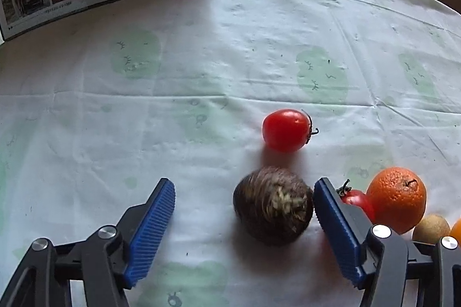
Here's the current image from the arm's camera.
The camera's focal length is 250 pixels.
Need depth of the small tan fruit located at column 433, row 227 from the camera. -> 10.5 centimetres
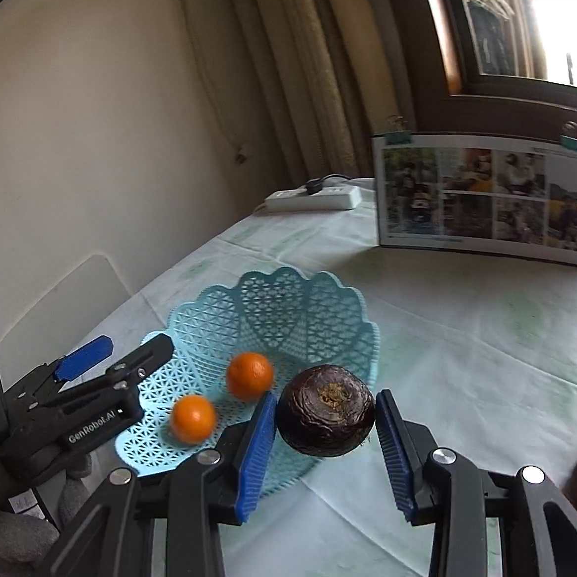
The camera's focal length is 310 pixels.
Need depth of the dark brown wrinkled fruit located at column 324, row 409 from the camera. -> 11.5 centimetres
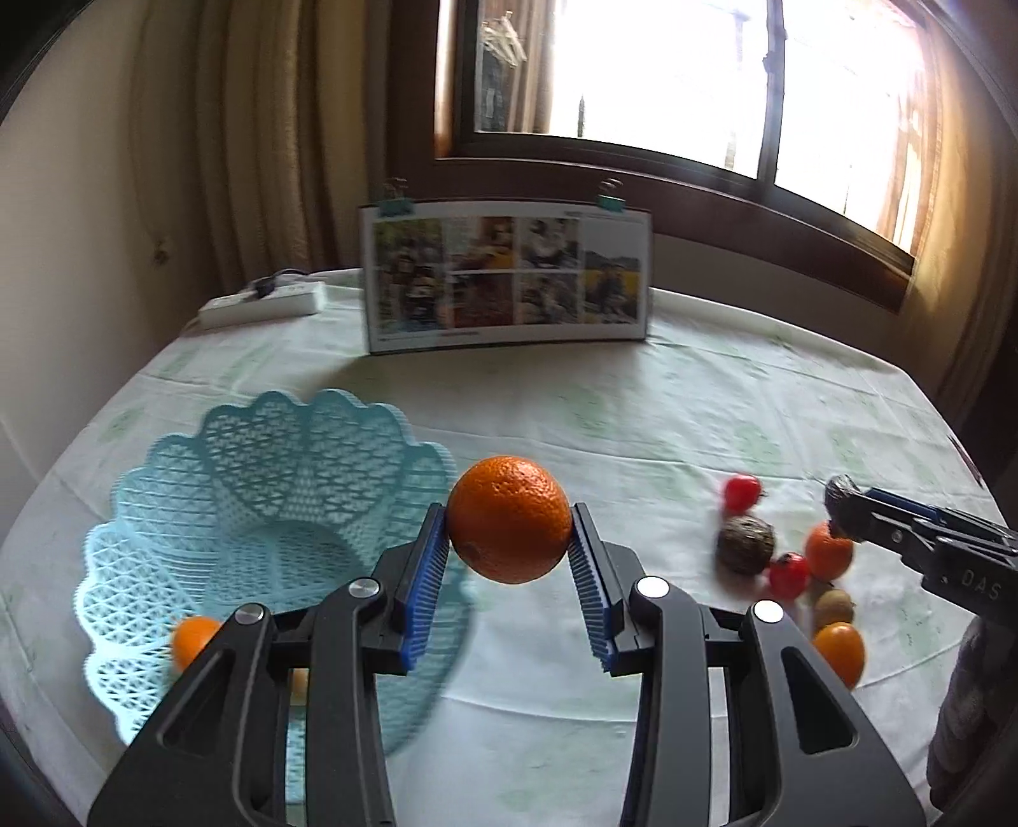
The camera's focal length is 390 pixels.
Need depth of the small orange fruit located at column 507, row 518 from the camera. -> 10.3 centimetres
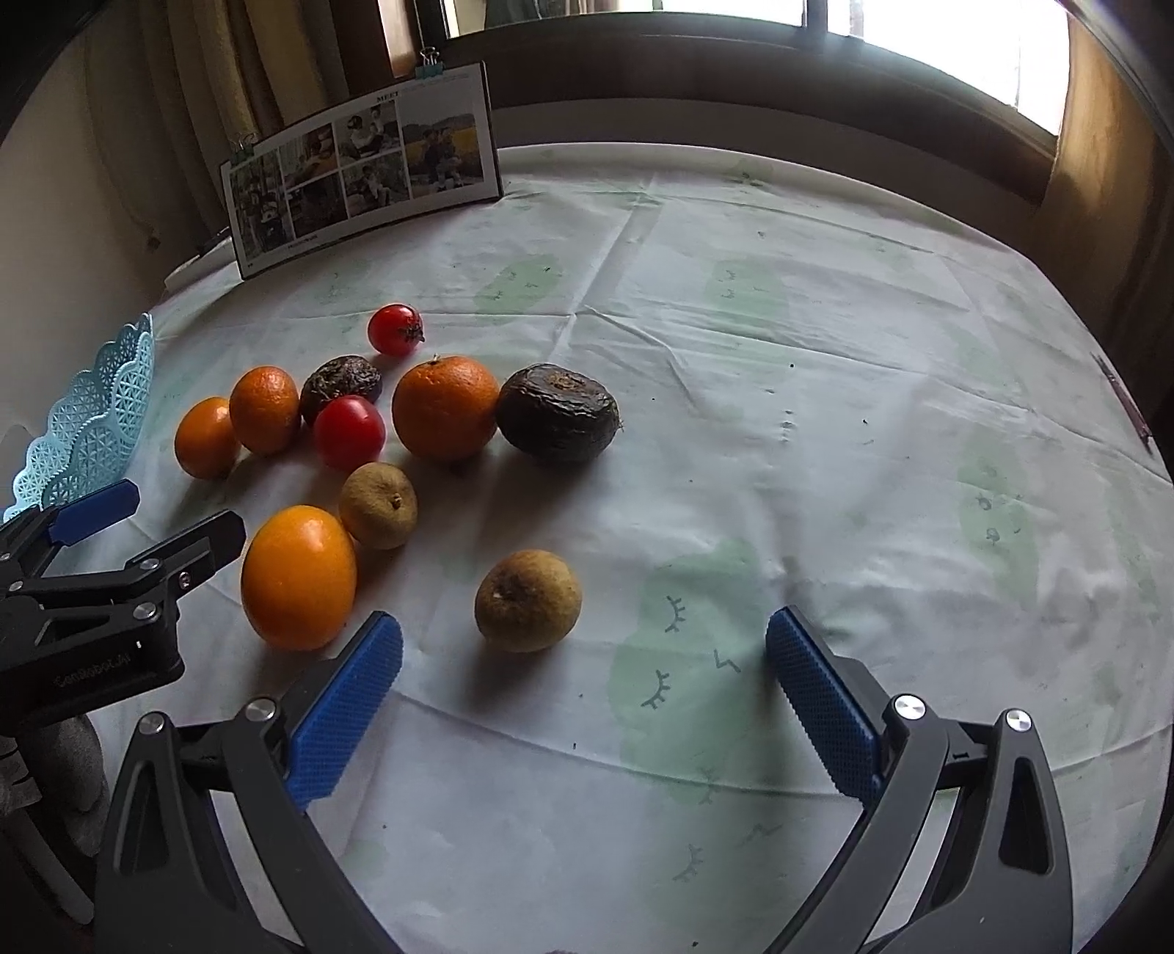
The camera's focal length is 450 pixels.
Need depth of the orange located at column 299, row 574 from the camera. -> 10.4 centimetres
